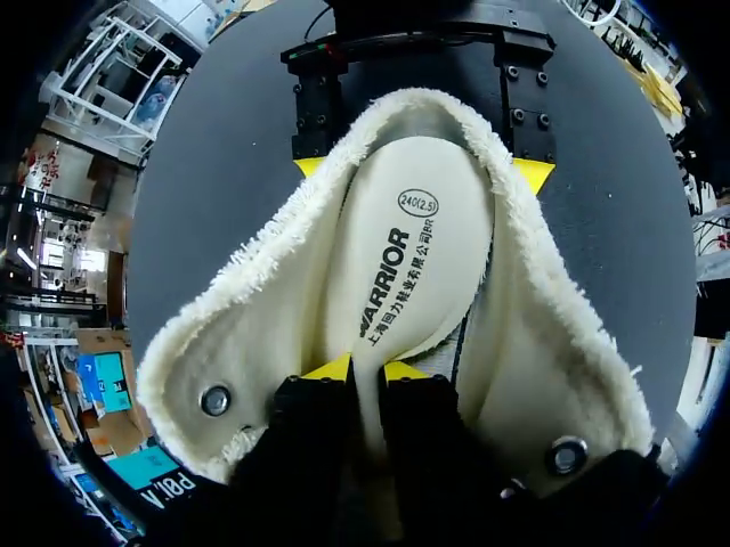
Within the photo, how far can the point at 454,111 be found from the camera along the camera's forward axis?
0.078 meters

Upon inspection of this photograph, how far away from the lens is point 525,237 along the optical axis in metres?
0.068

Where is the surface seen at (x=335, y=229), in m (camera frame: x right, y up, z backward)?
(-0.013, 0.016, -0.099)

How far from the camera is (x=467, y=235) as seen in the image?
0.291 ft

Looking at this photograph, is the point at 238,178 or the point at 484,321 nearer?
the point at 484,321

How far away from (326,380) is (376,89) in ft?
0.571

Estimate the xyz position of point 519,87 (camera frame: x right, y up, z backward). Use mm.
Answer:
(63, 74, -63)

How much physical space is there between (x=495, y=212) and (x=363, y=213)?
0.054 m

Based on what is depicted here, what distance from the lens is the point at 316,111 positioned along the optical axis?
9.5 cm

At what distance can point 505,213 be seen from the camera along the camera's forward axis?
0.252 ft

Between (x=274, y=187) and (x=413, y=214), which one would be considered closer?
(x=413, y=214)

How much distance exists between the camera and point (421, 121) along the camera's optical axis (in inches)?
3.42

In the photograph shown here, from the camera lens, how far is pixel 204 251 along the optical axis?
0.529 feet

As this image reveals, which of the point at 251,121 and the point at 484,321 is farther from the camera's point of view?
the point at 251,121

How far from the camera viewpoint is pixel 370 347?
0.318ft

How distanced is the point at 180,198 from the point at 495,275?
267mm
